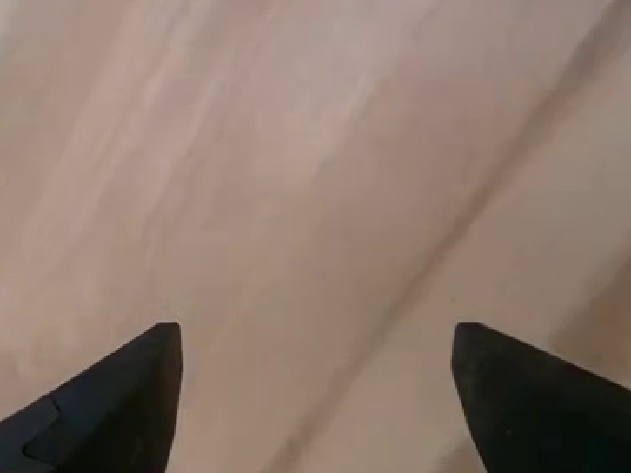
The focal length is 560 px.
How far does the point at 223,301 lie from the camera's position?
0.214 meters

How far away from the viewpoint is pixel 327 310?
205 mm

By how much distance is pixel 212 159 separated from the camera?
0.207 metres

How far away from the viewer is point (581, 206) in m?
0.184

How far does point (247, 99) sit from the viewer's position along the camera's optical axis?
20.1cm

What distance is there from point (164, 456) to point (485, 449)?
0.053 metres

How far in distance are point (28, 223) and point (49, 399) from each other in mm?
182

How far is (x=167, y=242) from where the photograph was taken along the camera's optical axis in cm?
21.5

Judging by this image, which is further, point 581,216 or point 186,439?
point 186,439

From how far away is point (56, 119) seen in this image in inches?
8.60

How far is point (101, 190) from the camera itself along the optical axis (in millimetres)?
218

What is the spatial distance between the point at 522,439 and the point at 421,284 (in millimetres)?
115

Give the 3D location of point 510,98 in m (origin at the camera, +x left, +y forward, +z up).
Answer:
(-0.060, 0.184, 0.043)

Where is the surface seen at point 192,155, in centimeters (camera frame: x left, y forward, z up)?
(4.7, 20.8, 3.0)

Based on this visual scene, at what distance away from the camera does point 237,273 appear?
0.211 meters

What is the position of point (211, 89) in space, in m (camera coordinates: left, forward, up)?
(0.038, 0.204, 0.053)

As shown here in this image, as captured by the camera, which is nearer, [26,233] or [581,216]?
[581,216]

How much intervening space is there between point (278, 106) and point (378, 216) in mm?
52

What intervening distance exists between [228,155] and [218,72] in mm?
30

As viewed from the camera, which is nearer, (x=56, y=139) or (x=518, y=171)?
(x=518, y=171)

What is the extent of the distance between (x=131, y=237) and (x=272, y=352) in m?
0.072
